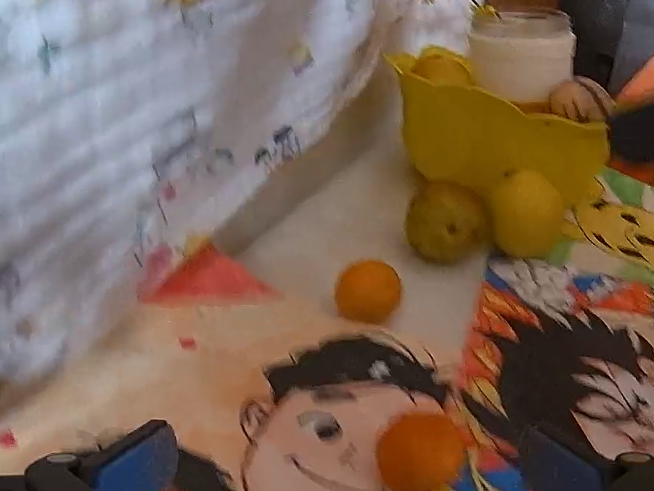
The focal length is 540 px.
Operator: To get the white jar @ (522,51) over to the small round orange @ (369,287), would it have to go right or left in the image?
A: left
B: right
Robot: A
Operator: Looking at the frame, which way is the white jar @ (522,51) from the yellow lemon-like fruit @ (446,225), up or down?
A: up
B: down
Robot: A
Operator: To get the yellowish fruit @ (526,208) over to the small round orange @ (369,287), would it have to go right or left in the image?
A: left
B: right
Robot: A
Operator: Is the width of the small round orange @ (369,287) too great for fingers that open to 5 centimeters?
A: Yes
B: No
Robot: B
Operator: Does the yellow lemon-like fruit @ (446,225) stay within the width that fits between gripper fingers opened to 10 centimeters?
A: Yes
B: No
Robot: A
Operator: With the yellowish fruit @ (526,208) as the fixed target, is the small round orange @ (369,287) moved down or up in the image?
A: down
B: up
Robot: B
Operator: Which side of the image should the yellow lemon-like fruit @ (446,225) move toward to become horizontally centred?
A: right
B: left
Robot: B
